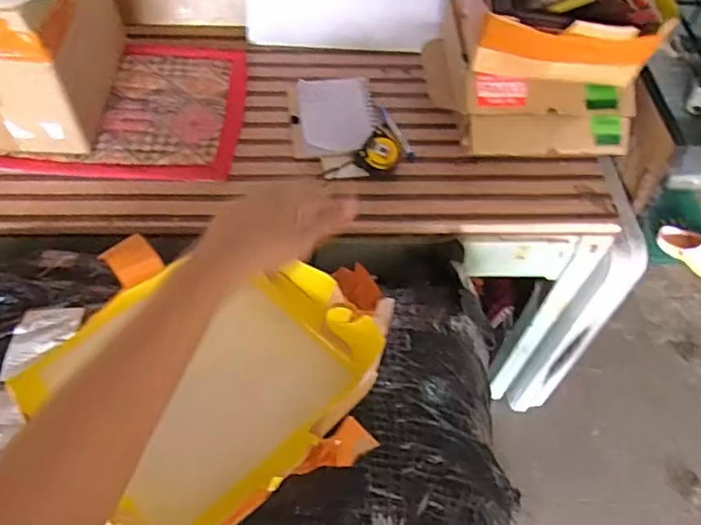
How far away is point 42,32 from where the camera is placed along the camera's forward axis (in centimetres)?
75.5

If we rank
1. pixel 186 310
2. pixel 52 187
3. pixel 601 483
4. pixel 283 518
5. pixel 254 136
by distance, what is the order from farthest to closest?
pixel 601 483 → pixel 254 136 → pixel 52 187 → pixel 283 518 → pixel 186 310

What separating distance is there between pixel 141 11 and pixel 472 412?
3.205ft

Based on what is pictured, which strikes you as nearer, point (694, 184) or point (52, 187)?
point (52, 187)

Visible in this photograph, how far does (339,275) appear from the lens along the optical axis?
0.783 meters

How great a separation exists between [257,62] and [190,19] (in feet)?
0.671

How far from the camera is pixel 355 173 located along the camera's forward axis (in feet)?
3.022

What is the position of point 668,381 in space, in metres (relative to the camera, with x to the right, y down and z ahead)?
(0.841, 0.316, 1.506)

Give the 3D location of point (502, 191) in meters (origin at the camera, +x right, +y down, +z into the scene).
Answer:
(0.249, -0.116, 0.933)

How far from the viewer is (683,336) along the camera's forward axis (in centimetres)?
165.7

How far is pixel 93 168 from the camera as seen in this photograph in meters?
0.900

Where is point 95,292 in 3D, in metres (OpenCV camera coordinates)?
(-0.339, 0.040, 0.760)

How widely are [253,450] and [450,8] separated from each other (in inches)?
30.55

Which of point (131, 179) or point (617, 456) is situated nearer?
point (131, 179)

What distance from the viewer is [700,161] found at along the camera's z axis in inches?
77.89

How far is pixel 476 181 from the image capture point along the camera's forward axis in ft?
3.086

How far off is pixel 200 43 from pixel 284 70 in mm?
188

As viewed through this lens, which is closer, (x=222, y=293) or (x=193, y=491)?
(x=222, y=293)

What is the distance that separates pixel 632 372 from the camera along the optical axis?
4.918 feet

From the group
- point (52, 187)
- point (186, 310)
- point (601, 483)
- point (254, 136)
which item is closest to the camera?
point (186, 310)

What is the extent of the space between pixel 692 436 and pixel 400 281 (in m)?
1.069

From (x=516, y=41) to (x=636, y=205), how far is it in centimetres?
37.1

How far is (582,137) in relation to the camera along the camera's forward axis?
3.023ft
